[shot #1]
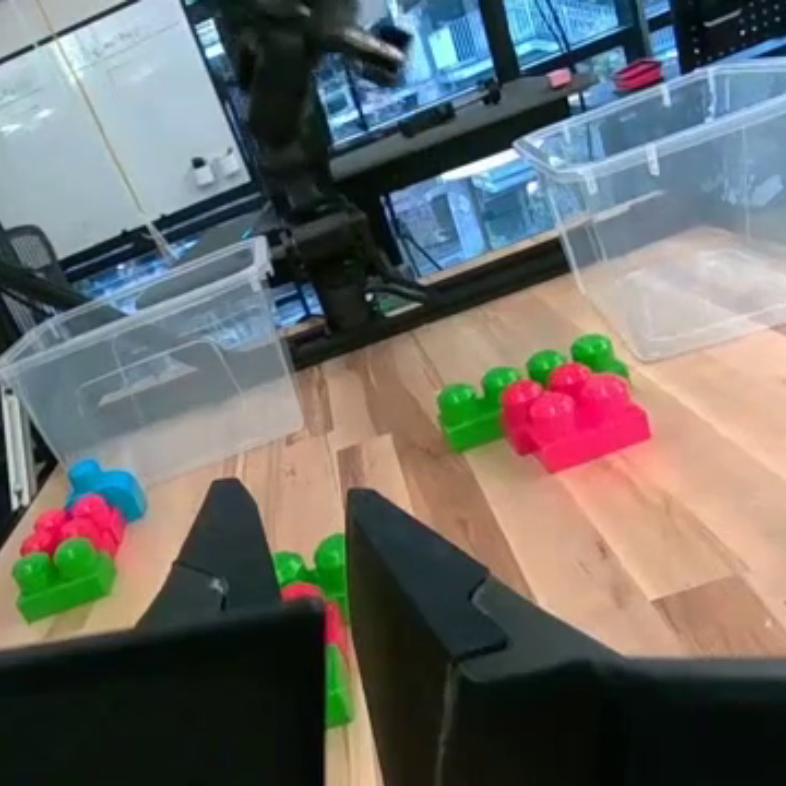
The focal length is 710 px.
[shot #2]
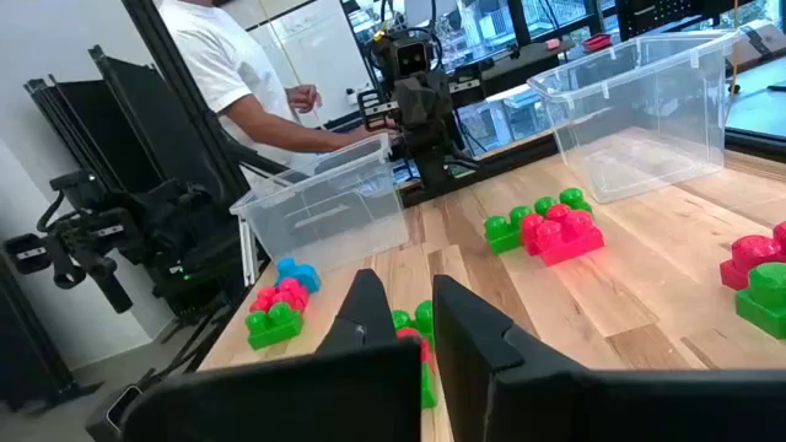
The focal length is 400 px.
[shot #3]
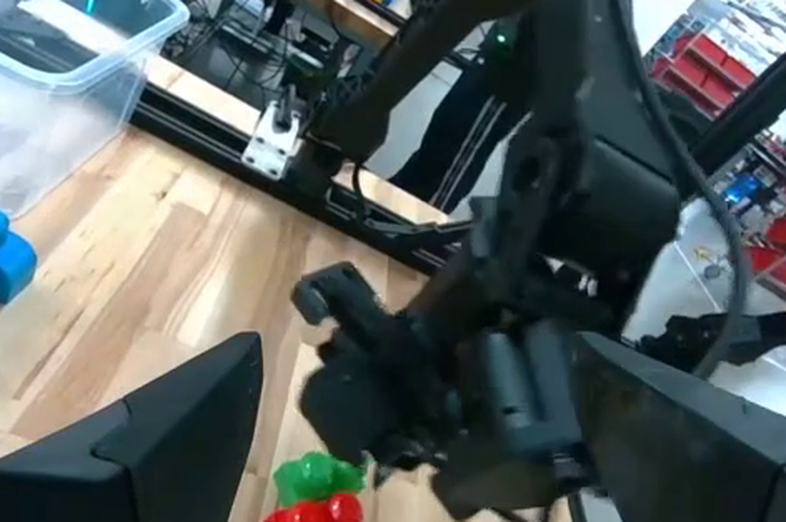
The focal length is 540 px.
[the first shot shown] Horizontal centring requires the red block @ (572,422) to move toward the left.
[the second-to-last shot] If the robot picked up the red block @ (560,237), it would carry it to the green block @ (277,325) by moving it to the left in the frame.
